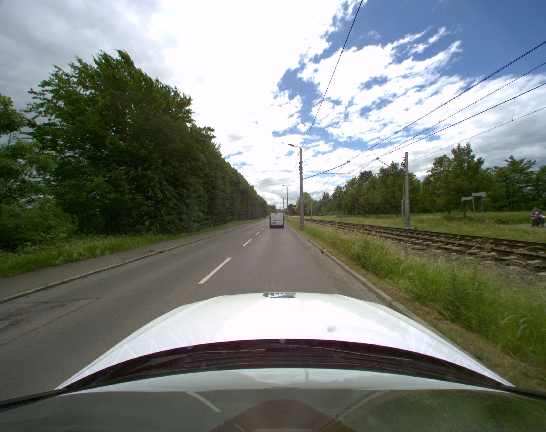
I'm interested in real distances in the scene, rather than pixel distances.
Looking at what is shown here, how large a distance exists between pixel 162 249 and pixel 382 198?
36.8 metres

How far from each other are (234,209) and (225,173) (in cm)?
1305

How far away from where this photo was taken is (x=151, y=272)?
591 cm

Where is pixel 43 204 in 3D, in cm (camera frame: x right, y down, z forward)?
(-856, -36, 749)

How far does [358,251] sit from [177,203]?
15.9m

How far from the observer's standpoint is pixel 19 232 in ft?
24.8

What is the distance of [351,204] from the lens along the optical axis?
5552 centimetres

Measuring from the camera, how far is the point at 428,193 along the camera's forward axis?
3680cm

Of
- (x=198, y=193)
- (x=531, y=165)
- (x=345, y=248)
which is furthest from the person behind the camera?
(x=531, y=165)

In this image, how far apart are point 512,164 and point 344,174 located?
49276 millimetres

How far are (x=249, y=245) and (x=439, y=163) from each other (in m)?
40.4

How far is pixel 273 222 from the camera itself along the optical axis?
2484cm

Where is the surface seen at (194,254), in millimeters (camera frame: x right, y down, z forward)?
(-3473, 1671, 8637)

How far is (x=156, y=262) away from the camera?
726cm

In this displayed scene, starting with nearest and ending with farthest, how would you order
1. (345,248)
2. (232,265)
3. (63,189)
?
(232,265), (345,248), (63,189)

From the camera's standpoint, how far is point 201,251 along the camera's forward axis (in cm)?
944

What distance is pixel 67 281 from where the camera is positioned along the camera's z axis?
531cm

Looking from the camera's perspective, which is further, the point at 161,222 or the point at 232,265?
the point at 161,222

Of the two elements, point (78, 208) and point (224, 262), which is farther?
point (78, 208)

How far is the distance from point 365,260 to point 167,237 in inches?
514

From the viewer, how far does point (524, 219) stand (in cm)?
2171

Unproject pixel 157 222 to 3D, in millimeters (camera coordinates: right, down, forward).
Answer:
(-8645, 526, 14853)

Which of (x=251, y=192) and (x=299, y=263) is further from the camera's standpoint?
(x=251, y=192)
